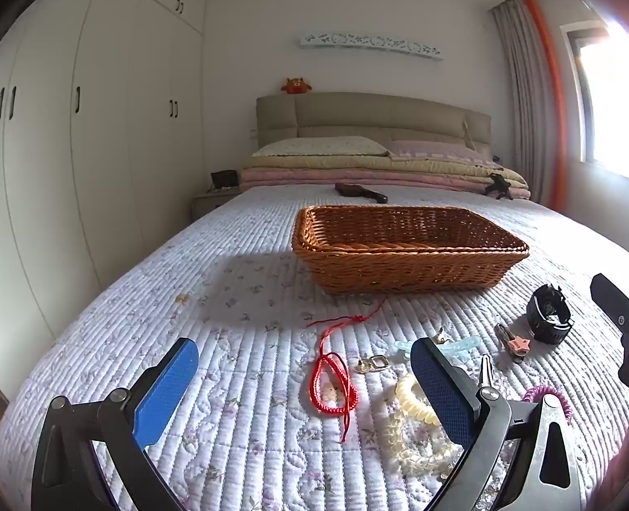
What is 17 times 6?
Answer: It's 102
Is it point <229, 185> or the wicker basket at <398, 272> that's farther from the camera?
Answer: point <229, 185>
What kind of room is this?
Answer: A bedroom
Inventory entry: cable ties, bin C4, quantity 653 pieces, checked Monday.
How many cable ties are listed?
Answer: 653 pieces
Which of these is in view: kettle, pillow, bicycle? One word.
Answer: Pillow
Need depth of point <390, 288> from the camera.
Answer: approximately 0.27 m
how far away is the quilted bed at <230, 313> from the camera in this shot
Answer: approximately 0.24 m
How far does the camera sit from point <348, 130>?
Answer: approximately 1.62 m
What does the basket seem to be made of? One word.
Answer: Wicker
